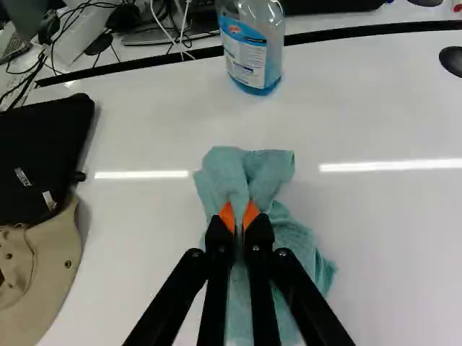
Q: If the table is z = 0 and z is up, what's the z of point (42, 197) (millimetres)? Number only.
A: 40
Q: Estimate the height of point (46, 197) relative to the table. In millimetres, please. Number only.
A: 43
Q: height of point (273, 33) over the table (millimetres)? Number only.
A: 104
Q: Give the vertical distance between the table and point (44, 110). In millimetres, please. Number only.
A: 41
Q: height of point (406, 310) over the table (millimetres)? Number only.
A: 0
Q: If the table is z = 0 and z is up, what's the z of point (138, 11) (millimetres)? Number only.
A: 43
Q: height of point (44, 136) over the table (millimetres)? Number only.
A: 42
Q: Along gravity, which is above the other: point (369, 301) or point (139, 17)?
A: point (139, 17)
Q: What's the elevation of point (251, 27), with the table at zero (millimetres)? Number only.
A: 115
